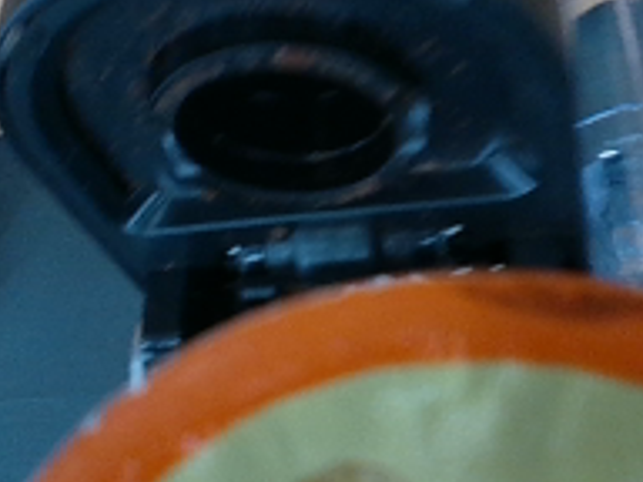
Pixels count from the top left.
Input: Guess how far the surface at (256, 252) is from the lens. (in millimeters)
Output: Around 259 mm.
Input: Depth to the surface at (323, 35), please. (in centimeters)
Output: Around 19.3 cm.
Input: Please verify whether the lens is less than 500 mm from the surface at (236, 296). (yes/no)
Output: Yes.
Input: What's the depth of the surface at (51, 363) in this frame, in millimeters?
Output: Around 600 mm.
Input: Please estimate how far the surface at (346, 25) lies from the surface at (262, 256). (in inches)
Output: Around 3.2 in.
